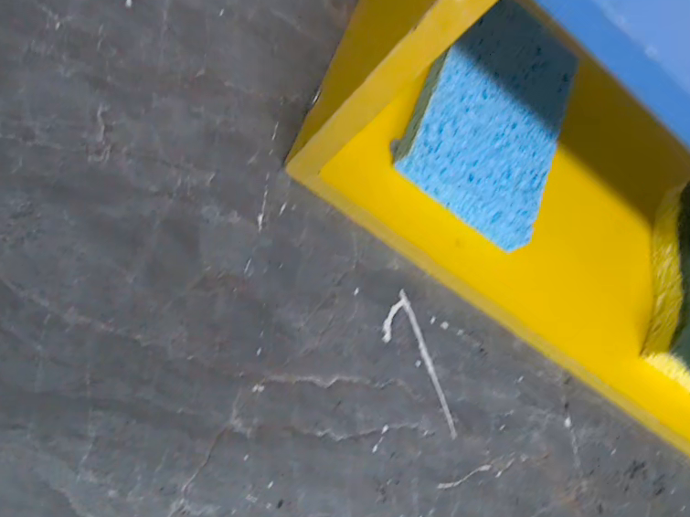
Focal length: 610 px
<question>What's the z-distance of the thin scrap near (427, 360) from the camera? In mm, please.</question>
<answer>293 millimetres</answer>
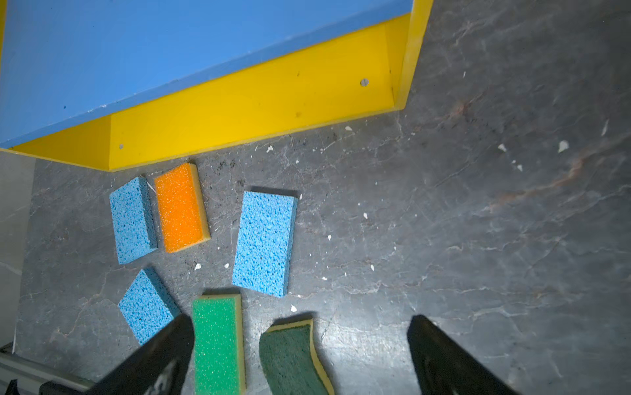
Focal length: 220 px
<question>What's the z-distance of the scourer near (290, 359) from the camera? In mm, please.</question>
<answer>253 millimetres</answer>
